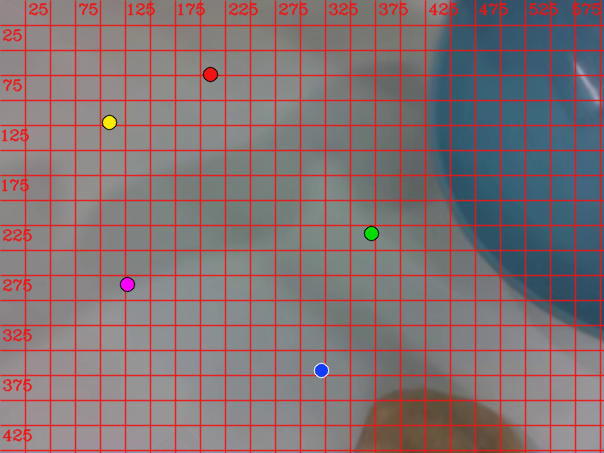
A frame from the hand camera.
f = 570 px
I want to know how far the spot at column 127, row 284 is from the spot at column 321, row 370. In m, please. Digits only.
0.108
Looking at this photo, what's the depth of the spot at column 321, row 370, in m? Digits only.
0.264
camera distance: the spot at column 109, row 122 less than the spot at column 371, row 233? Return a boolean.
false
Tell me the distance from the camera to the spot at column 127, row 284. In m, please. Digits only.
0.291
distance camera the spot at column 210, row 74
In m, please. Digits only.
0.344
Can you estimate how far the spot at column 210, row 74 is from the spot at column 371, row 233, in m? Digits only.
0.143
